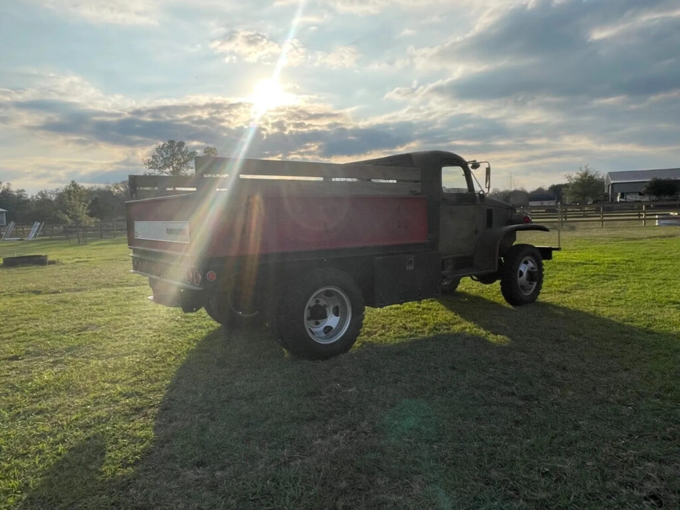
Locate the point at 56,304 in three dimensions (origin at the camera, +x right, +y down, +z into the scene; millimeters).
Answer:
(-4741, 826, 7633)

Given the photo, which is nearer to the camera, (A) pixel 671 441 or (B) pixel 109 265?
(A) pixel 671 441

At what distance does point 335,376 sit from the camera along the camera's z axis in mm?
4133

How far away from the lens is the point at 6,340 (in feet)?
18.1

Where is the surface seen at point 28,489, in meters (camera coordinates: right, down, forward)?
(-1.72, 1.30, 2.53)

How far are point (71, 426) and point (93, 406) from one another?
0.34m

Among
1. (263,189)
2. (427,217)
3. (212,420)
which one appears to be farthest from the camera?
(427,217)

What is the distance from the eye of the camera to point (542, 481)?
248cm

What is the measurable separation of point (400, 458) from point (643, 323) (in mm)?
4375

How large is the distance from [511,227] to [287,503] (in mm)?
5376

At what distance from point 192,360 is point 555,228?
2422 centimetres

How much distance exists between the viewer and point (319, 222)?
14.7 feet

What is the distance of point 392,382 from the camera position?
13.1 feet

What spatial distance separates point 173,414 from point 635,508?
9.68 ft

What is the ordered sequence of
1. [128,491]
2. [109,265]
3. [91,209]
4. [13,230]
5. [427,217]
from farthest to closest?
[91,209] > [13,230] > [109,265] > [427,217] > [128,491]

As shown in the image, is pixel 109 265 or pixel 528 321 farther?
pixel 109 265

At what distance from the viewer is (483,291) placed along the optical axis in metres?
8.07

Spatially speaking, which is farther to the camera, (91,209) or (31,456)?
(91,209)

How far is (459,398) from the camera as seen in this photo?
3.57 metres

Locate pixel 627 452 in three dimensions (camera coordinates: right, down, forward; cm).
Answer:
(172, 118, 273)

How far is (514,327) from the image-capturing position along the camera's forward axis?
5.61m

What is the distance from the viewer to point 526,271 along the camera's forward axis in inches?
270

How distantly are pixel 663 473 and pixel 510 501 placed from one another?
37.1 inches
